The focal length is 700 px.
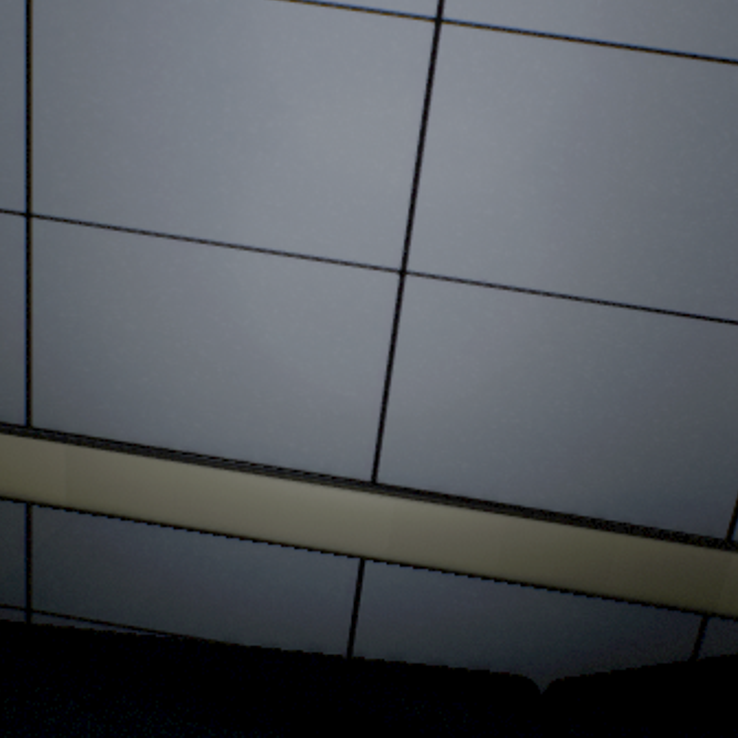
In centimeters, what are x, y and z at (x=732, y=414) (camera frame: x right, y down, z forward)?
(79, 10, 148)

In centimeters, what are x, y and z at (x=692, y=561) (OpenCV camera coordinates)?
(72, 43, 151)

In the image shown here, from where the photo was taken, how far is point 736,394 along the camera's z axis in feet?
4.82

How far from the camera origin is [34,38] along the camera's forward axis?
4.83 ft

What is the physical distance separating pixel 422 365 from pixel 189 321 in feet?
1.71

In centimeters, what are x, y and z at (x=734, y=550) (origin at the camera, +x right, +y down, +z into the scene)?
(80, 40, 149)

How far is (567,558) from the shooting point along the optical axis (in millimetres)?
1542

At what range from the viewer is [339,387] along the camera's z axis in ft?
5.14

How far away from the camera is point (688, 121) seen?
4.46ft

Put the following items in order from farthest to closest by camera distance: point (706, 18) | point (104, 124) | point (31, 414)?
1. point (31, 414)
2. point (104, 124)
3. point (706, 18)

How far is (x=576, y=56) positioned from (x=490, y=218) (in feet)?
1.12

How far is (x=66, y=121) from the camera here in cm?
150

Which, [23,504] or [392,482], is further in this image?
[23,504]

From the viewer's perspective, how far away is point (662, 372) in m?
1.48

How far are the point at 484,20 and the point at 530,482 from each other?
0.96m

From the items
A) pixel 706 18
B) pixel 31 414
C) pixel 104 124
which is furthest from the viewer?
pixel 31 414

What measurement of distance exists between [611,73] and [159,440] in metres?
1.24

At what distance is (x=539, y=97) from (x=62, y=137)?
981mm

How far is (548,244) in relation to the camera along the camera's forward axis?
1445 millimetres

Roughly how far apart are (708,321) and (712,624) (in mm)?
722

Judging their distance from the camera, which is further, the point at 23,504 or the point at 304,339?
the point at 23,504

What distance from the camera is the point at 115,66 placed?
4.81ft

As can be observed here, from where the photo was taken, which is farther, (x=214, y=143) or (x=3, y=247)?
(x=3, y=247)
